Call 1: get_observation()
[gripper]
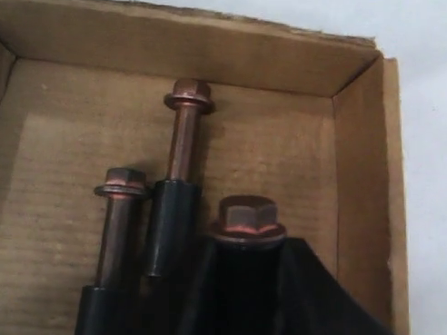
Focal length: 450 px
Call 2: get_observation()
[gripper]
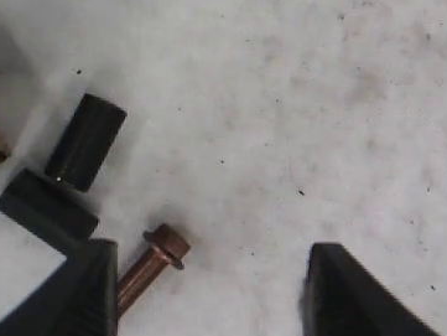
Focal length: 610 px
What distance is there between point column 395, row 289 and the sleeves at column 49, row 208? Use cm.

14.6 cm

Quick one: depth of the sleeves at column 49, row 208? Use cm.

21.8 cm

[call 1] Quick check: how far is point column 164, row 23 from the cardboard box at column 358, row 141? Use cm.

8.3 cm

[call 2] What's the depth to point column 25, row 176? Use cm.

21.9 cm

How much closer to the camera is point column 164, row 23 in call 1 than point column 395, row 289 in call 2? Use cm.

10.9 cm

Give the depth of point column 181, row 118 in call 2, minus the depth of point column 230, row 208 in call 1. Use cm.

13.1 cm

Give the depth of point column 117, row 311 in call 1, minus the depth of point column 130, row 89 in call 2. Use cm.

-8.6 cm

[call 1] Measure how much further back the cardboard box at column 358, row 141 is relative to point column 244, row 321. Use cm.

6.0 cm

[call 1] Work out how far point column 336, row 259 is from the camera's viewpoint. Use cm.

17.6 cm

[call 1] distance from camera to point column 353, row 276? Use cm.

16.2 cm

